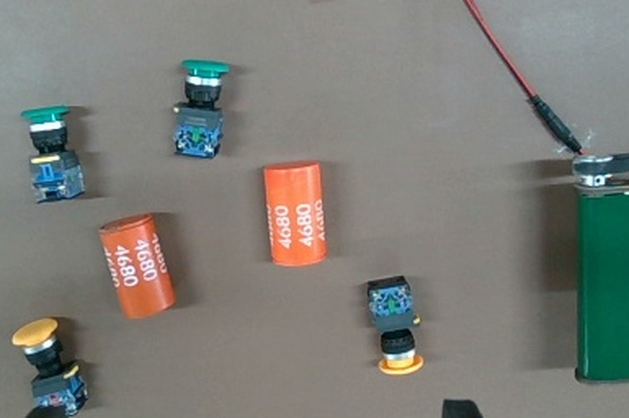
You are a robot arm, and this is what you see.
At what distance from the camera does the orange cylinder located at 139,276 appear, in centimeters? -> about 52.2 centimeters
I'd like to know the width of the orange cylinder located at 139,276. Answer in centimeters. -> about 4.4 centimeters
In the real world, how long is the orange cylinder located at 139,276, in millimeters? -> about 82 millimeters
